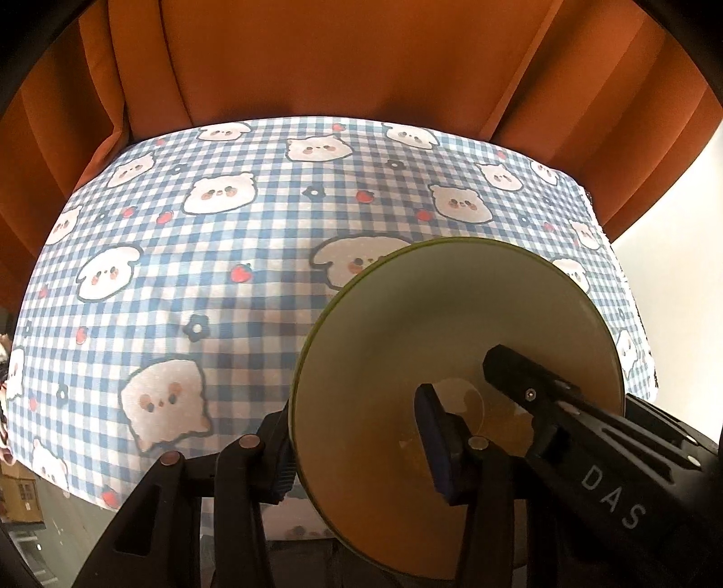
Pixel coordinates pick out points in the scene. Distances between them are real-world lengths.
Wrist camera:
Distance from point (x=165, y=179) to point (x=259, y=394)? That's roughly 351 mm.
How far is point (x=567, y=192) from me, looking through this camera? Point (x=567, y=192) sits about 493 mm away.
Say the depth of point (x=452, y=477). 67 mm from the camera.
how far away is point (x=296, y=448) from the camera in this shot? It's roughly 81 mm from the lens.
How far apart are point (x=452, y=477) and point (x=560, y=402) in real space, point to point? About 47 mm, straight-line.
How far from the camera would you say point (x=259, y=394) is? Looks like 219 mm.
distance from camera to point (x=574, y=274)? Its depth is about 367 mm.
